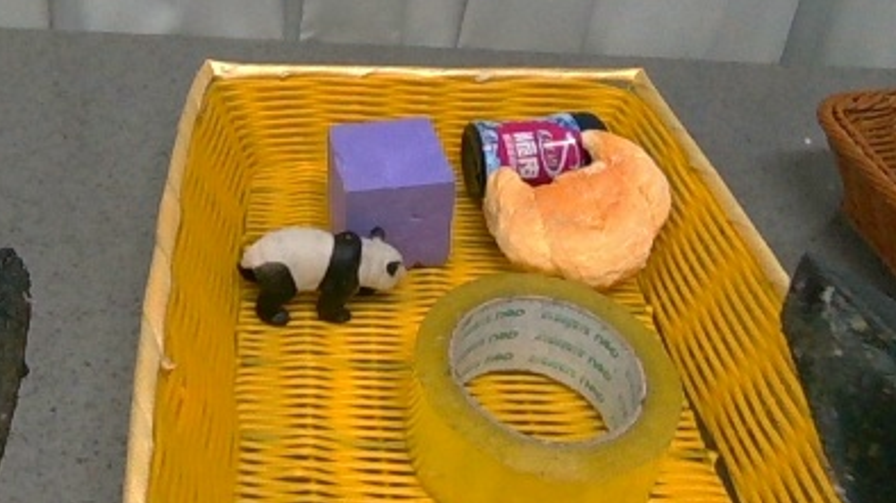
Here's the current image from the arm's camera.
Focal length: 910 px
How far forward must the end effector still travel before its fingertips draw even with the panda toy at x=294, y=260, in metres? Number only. 0.268
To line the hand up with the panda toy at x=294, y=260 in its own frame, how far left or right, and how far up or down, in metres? left by 0.020, then down by 0.214
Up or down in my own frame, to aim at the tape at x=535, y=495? down
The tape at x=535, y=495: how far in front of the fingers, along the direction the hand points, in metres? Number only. 0.145
